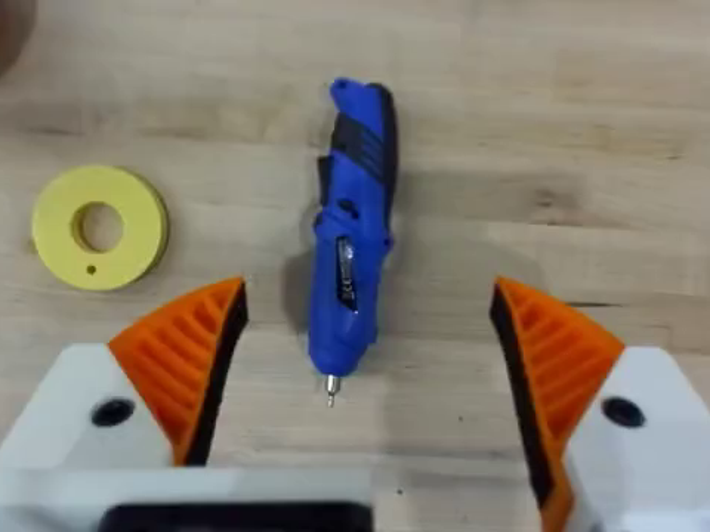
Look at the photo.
**What distance is the screwdriver at 354,235 from the camera at, in centimeters? Format: JSON**
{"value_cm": 36.2}

**In this picture, how far from the camera is the spot at 117,163, in centimeters? Format: JSON**
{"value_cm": 39.2}

**Depth to the spot at 241,393, please. Answer in centimeters. Format: JSON**
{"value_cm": 40.4}

**what is distance of the spot at 679,231 to the camera
Answer in centimeters. Format: JSON**
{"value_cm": 41.3}

